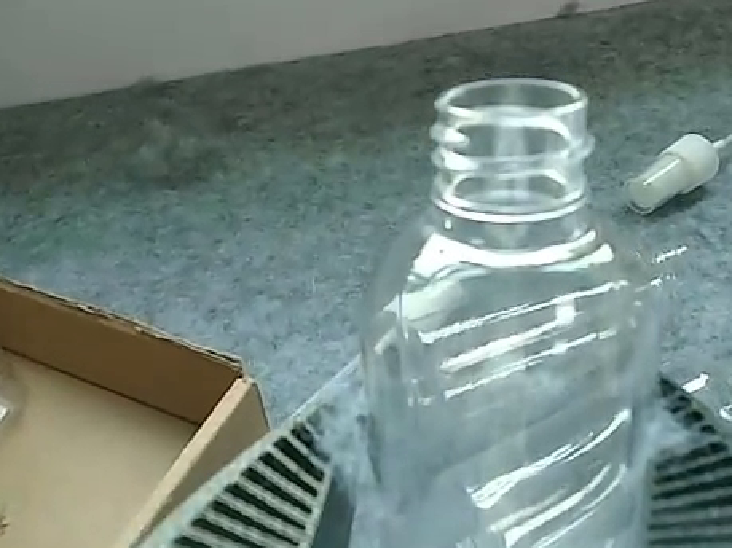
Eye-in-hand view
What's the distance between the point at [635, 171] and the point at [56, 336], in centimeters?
Close to 25.6 cm.
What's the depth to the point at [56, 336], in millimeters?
258 mm from the camera.
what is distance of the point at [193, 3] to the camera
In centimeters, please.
41.5 cm or so.
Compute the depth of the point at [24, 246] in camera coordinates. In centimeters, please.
I'd say 33.5 cm.
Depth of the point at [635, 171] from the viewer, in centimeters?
Approximately 33.4 cm.
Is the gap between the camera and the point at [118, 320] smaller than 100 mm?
no
